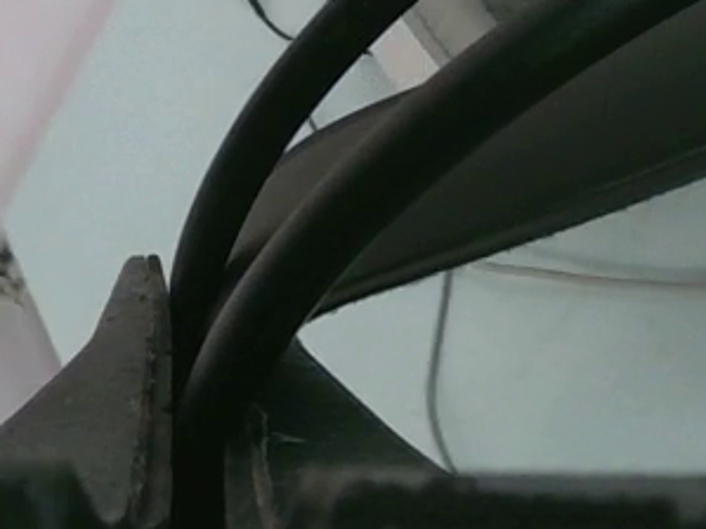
| distance camera to point <610, 355> | 17.3 in |
| estimated depth of point <395, 149> | 3.4 in |
| point <617, 114> distance from viewpoint | 3.9 in |
| point <518, 409> → point <454, 284> length | 2.5 in |
| dist point <492, 216> to point <610, 355> | 13.9 in |
| d_depth(point <22, 331>, point <492, 216>) | 27.8 in |
